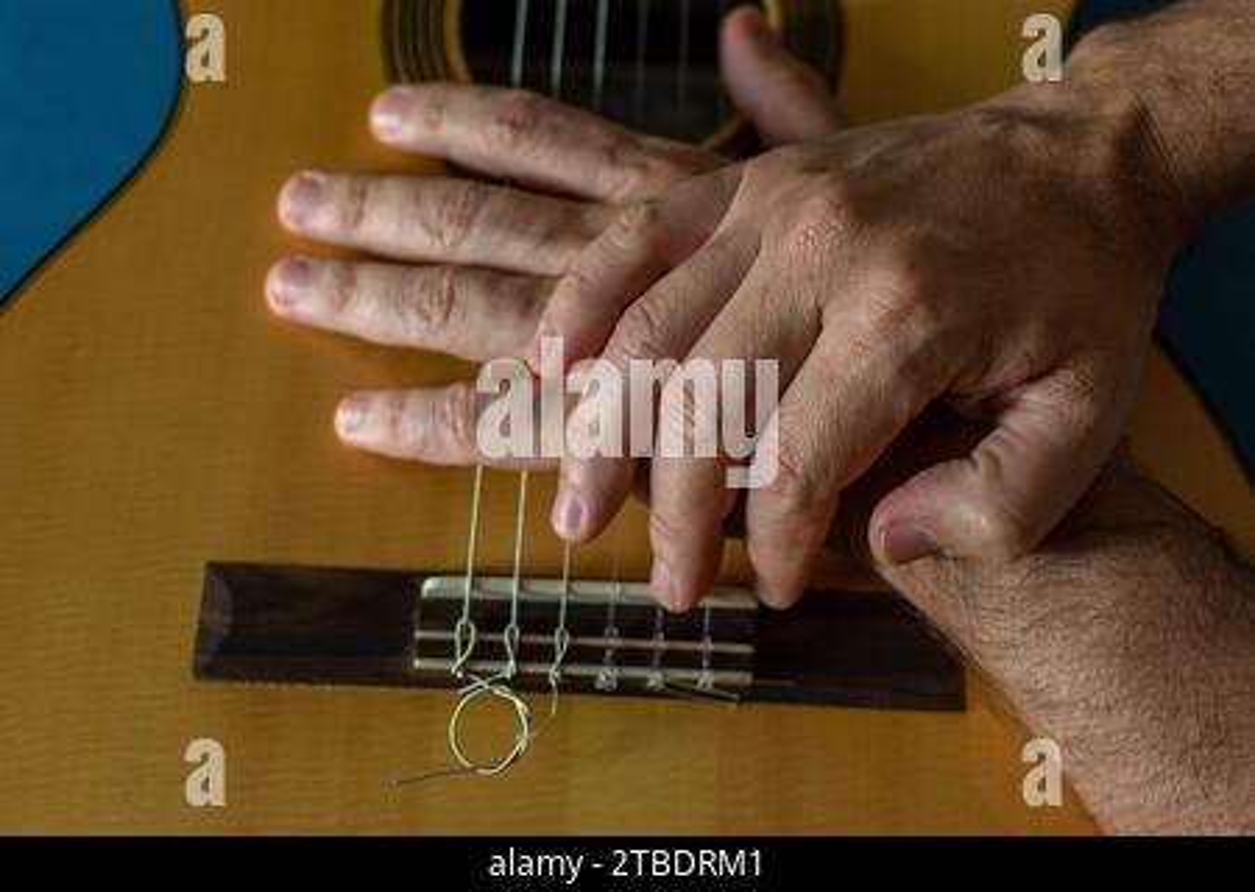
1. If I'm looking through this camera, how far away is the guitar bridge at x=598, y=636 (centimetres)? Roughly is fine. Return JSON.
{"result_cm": 55}
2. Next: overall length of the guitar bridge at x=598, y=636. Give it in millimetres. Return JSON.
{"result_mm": 188}
